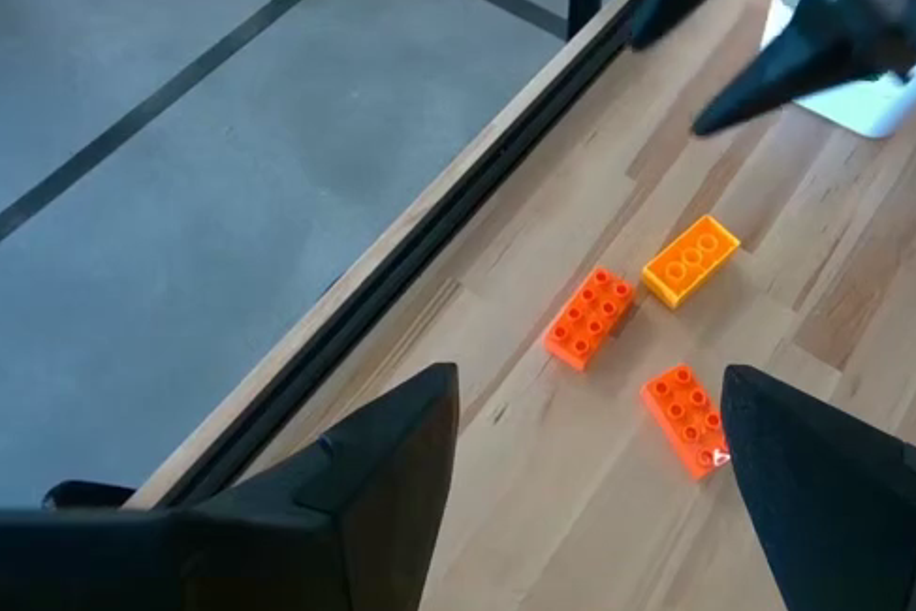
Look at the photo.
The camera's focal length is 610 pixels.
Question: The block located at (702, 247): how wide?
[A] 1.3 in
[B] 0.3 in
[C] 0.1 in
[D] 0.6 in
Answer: A

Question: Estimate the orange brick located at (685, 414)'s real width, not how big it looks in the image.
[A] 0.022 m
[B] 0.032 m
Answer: B

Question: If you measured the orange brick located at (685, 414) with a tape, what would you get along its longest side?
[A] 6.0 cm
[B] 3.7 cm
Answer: A

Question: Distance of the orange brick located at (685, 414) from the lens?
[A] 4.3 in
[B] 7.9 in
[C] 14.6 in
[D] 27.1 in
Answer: C

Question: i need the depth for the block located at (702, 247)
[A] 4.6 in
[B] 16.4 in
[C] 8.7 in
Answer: B

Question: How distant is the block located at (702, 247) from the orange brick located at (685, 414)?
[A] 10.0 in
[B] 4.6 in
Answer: B

